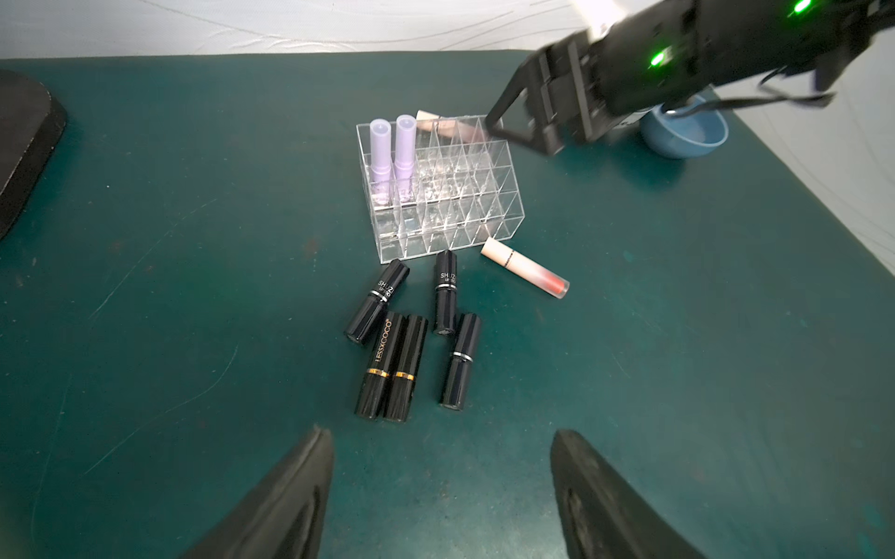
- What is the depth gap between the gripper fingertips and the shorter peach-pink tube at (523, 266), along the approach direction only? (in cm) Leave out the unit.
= 21.7
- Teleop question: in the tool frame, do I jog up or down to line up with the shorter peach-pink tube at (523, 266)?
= down
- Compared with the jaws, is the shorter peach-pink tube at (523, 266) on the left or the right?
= right
